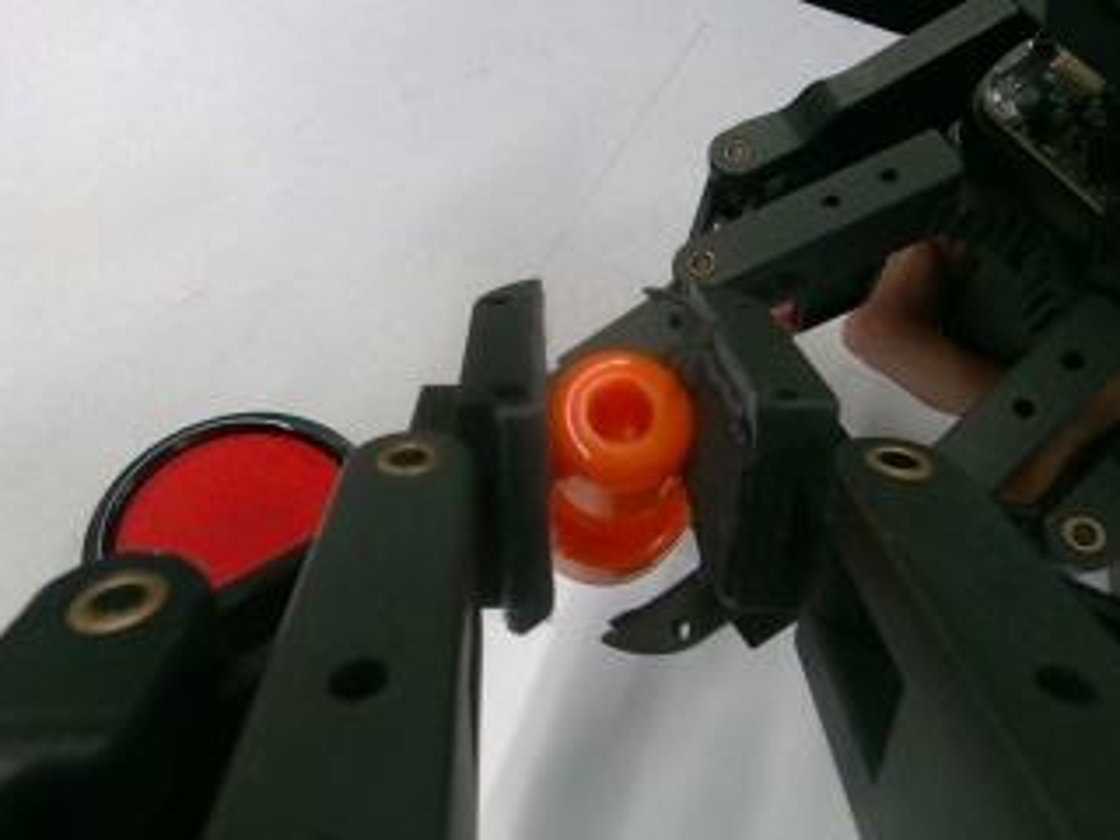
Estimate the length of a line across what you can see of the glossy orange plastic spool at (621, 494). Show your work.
Real size ≈ 3.0 cm
Edges: (621, 355), (621, 579)
Size in pixels = 579 - 355 = 224 px
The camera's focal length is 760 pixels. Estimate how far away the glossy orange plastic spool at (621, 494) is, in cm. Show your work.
Depth = focal length × real size / size in pixels = 760 × 3.0 / 224 = 10.2 cm
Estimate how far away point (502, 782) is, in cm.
16.8
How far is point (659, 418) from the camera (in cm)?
9.2
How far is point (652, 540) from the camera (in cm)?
10.0
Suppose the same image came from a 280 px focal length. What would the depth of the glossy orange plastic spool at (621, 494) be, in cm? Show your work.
Depth = focal length × real size / size in pixels = 280 × 3.0 / 224 = 3.8 cm
